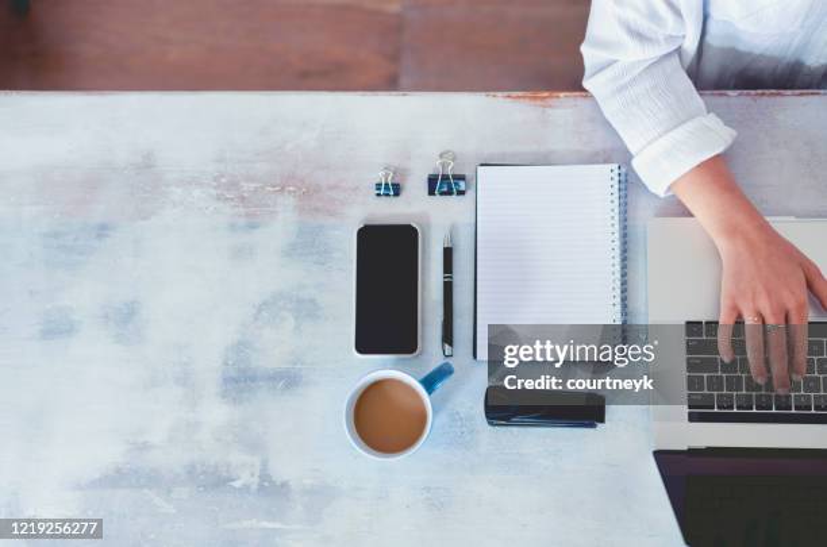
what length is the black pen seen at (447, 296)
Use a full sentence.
In the real world, the longest dimension of the black pen seen at (447, 296) is about 136 mm.

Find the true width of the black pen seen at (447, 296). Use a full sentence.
The true width of the black pen seen at (447, 296) is 12 mm.

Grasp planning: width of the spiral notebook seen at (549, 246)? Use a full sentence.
The width of the spiral notebook seen at (549, 246) is 168 mm.

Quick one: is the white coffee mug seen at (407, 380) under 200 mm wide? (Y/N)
Y

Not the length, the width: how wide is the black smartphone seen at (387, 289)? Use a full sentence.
The width of the black smartphone seen at (387, 289) is 66 mm.

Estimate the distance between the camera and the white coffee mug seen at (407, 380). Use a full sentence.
Along the camera's viewing axis, the white coffee mug seen at (407, 380) is 966 mm out.

